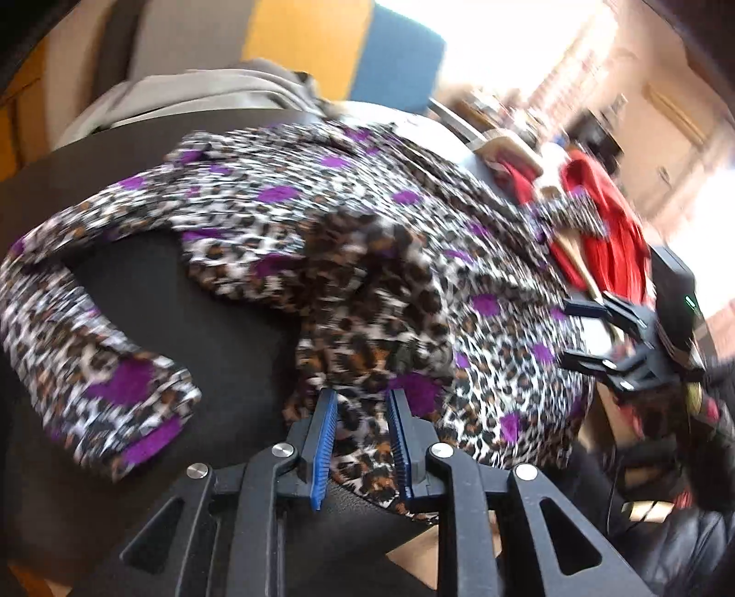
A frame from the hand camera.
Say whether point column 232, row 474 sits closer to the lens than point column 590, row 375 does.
Yes

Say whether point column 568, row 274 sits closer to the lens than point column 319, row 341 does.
No

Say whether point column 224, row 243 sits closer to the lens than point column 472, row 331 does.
Yes

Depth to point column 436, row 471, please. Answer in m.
0.067

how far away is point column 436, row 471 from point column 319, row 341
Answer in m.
0.084

